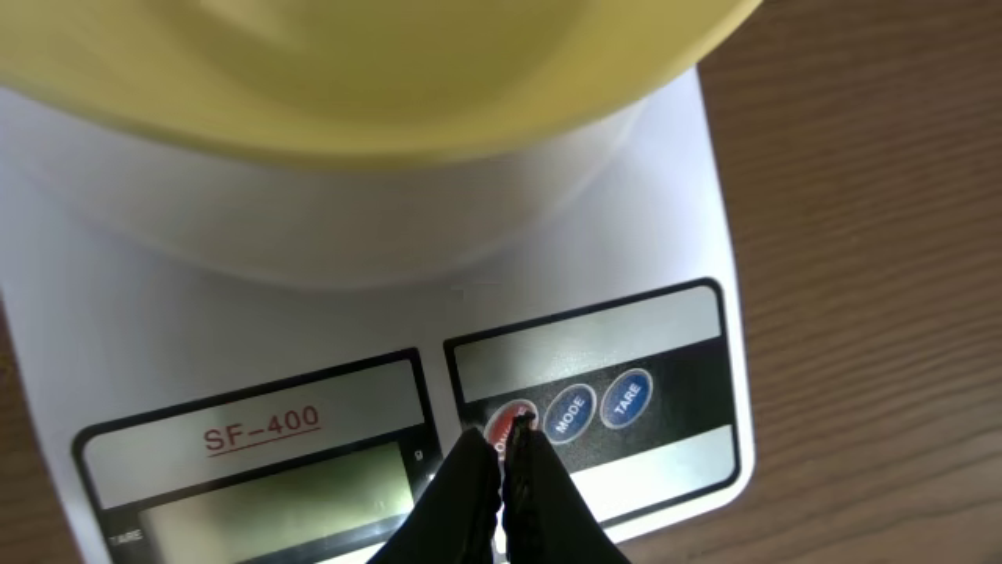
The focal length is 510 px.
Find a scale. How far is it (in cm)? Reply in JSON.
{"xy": [255, 400], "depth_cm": 10.2}
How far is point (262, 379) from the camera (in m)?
0.102
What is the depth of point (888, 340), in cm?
15.8
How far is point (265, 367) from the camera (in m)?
0.102
